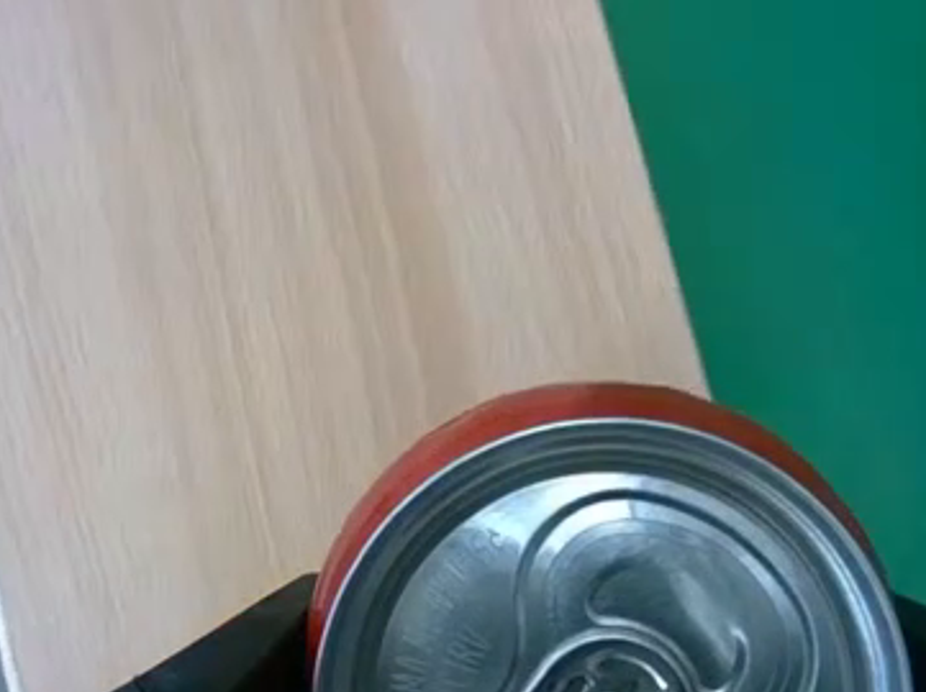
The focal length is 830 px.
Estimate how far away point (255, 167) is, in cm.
21.4
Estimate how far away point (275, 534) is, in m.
0.210
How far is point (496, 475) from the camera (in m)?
0.080
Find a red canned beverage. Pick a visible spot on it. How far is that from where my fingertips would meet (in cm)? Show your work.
Where the fingertips would meet: pixel (589, 614), depth ≈ 11.0 cm
Red canned beverage: pixel (611, 670), depth ≈ 8.0 cm
Ahead = object depth − fingertip depth = 8.0 − 11.0 = -3.0 cm
Right of the fingertips ≈ -0.1 cm
Down from the fingertips ≈ 0.0 cm
Total distance = √(ahead² + right² + down²) = √((-3.0)² + (-0.1)² + 0.0²) = 3.0 cm
